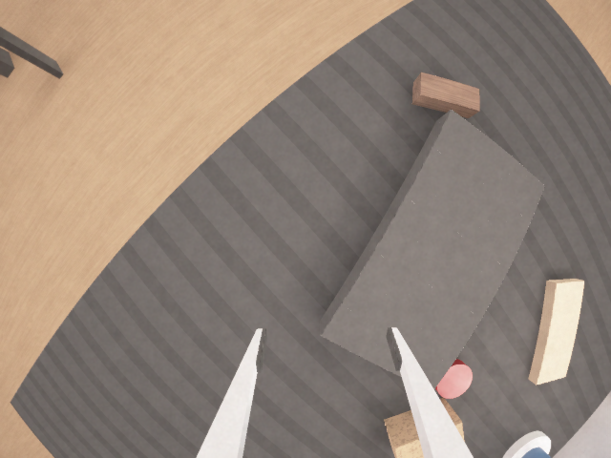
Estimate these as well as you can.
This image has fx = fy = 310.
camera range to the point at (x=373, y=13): 1.22 metres
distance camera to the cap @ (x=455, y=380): 0.30 metres
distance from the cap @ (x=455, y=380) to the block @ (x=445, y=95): 0.31 metres
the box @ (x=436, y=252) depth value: 0.27 metres
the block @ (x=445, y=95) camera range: 0.28 metres
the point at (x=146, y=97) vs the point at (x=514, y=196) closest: the point at (x=514, y=196)
